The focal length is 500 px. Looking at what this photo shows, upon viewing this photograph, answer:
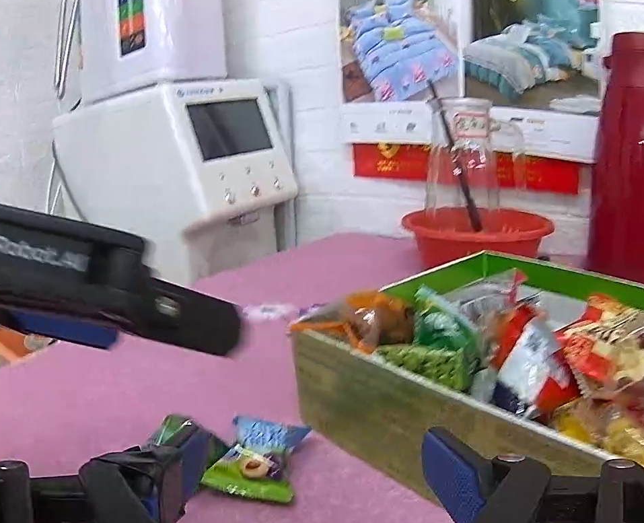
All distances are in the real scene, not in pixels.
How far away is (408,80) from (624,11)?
0.333m

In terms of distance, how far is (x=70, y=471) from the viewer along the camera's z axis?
26.7cm

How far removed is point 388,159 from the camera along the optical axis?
772mm

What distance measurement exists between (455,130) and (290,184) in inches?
14.39

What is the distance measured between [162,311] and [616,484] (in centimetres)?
12.9

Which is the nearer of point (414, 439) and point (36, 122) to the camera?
point (414, 439)

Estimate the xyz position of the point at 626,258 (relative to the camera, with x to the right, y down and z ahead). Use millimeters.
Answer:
(341, -11, 491)

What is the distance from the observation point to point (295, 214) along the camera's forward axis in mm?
920

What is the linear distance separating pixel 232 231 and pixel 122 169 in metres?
0.222

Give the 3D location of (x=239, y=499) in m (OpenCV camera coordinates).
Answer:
(-0.044, 0.126, 0.245)

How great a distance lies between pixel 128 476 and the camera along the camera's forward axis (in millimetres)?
84

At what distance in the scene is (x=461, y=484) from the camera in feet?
0.323

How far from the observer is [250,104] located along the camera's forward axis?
0.822 meters

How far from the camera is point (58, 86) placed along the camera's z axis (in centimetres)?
70.5

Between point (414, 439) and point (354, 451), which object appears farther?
point (354, 451)

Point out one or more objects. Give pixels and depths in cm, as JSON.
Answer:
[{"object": "green-rimmed box", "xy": [381, 405], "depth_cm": 24.5}]

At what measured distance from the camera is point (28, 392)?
1.207 feet
